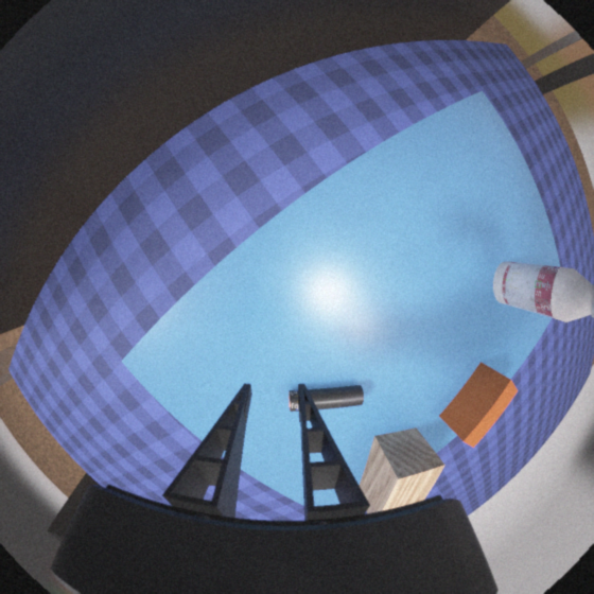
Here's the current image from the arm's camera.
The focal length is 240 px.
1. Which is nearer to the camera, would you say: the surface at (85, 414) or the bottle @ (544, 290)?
the bottle @ (544, 290)
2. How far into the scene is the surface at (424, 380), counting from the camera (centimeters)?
23.4 centimeters
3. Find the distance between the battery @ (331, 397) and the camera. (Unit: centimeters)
20.5 centimeters
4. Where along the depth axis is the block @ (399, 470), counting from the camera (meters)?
0.182 meters
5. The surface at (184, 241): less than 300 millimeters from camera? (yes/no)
yes
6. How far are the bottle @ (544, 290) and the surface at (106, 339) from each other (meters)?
0.453 meters
